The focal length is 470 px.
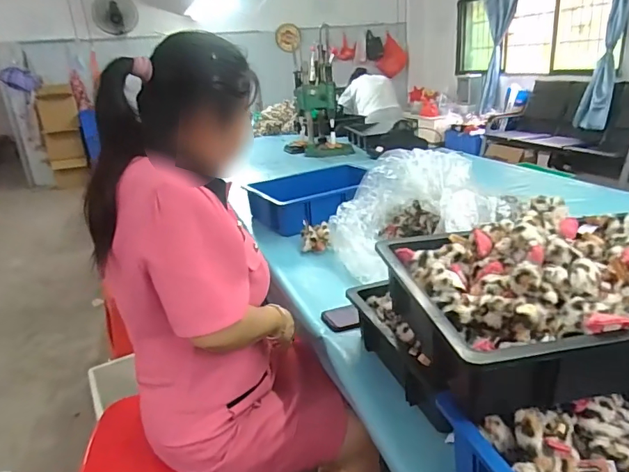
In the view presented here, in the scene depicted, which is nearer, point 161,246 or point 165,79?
point 161,246

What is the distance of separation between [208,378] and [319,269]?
43.4 centimetres

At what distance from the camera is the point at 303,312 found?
1.01 m

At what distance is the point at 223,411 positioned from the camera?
2.831 ft

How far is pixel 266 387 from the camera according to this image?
3.082ft

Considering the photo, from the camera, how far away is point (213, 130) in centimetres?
78.9

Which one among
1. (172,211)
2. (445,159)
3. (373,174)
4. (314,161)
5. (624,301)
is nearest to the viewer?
(624,301)

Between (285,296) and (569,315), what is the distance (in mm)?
662

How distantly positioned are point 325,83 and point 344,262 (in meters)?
1.62

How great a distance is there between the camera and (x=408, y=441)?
0.64 meters

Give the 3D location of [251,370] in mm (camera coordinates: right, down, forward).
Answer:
(-124, 266, 921)

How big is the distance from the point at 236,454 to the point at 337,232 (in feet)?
1.87

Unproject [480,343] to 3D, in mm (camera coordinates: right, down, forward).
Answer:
(190, 123, 536)

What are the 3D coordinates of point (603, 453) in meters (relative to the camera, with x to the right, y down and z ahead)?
(0.323, 0.243, 0.521)

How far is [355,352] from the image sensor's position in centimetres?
85.0

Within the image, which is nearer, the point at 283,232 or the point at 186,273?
the point at 186,273

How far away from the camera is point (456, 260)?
66.6 centimetres

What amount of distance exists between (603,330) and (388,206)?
88.6 centimetres

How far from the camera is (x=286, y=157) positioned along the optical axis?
9.105 ft

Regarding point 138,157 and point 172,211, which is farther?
point 138,157

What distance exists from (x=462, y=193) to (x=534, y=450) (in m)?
0.59

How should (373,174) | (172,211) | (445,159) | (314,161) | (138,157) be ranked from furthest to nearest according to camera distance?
(314,161) → (373,174) → (445,159) → (138,157) → (172,211)

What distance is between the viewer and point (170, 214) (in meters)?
0.67
